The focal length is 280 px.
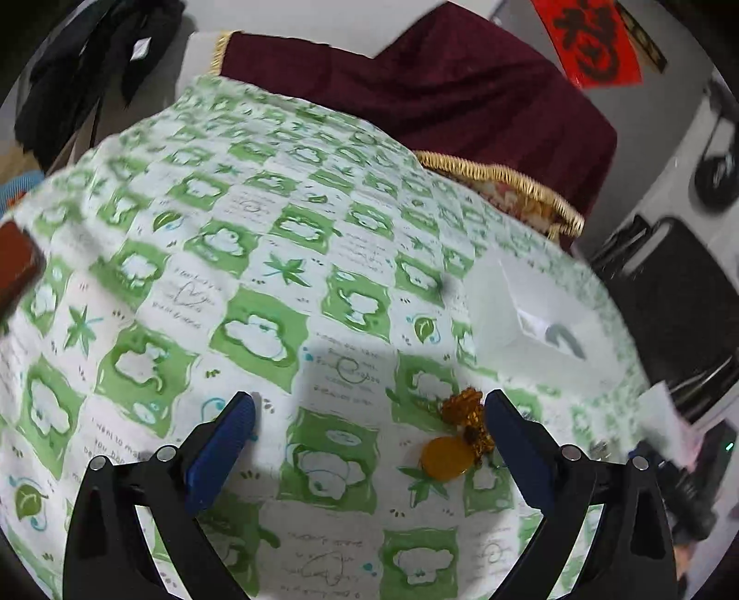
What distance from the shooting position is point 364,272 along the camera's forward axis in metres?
0.192

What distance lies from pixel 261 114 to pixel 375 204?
26.2cm

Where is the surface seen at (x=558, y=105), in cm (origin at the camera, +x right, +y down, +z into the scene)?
(30.9, -34.3, 29.3)

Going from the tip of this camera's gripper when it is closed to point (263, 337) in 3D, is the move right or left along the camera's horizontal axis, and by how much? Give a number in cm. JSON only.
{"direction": "left", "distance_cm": 5.2}

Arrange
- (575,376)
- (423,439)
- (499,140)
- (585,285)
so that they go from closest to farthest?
(423,439) → (575,376) → (499,140) → (585,285)

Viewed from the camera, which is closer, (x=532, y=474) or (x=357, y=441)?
(x=532, y=474)

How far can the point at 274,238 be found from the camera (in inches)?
6.96

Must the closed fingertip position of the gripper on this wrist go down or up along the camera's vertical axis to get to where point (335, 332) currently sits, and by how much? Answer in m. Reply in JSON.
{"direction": "up", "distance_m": 0.025}

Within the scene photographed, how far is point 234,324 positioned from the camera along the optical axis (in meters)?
0.129

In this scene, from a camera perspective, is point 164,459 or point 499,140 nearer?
point 164,459

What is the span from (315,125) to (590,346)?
46.9 cm

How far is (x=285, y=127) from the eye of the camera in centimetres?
32.0

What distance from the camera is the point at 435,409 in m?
0.150

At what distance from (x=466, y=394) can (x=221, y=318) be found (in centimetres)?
13.6

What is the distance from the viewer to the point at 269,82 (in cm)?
29.4

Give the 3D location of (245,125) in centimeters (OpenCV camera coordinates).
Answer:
(-16.2, -24.5, 28.4)

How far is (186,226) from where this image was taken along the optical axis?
0.150 m

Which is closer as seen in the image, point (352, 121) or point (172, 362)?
point (172, 362)

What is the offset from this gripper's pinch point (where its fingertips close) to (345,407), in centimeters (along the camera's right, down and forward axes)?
(-1.1, 1.0, -0.1)

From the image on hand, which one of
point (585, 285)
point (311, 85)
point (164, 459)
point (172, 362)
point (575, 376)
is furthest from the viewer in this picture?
point (585, 285)

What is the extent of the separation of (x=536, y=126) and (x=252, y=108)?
0.450 metres

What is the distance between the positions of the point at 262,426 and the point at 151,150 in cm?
28.2

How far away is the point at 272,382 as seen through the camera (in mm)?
121

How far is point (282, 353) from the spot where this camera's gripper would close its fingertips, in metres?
0.045

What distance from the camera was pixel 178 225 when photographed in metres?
0.148

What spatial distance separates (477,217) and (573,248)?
0.561m

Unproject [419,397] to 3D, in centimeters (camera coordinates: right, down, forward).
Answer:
(2.7, 4.6, 15.1)
